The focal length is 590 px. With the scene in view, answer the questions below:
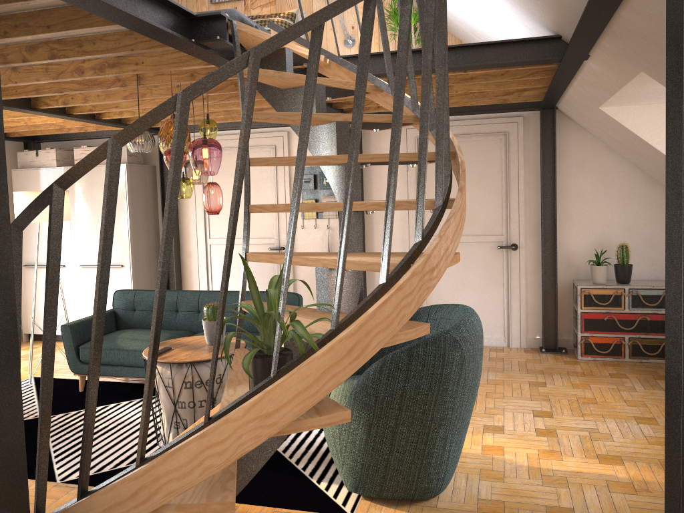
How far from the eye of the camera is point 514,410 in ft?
14.1

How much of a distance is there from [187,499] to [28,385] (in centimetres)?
409

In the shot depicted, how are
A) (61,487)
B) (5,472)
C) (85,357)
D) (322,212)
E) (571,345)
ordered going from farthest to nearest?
(322,212), (571,345), (85,357), (61,487), (5,472)

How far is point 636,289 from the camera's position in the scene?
5.31 m

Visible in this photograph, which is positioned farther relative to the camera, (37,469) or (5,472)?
(37,469)

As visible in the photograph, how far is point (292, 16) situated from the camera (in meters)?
5.90

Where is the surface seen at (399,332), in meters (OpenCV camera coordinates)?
(0.20, 0.36, 2.10)

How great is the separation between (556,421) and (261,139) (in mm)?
4119

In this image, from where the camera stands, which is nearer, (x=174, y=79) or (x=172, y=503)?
(x=172, y=503)

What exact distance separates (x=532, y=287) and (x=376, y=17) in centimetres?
317

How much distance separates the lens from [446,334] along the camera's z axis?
9.56 feet

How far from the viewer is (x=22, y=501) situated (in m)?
1.80

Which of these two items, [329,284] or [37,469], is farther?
[329,284]

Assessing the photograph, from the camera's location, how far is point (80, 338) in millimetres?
5023

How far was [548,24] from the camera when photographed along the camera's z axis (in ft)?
11.3

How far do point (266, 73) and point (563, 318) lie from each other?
13.7ft

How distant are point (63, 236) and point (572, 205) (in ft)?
17.9

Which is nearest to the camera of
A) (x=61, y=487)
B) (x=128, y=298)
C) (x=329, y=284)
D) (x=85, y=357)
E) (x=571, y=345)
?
(x=329, y=284)

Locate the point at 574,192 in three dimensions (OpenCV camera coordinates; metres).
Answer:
(2.26, -0.38, 5.74)

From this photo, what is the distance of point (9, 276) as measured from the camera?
176cm

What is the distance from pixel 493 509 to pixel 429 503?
0.32 metres

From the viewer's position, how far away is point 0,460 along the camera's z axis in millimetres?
1724

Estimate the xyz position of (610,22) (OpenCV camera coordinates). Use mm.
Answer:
(1257, -977, 2768)
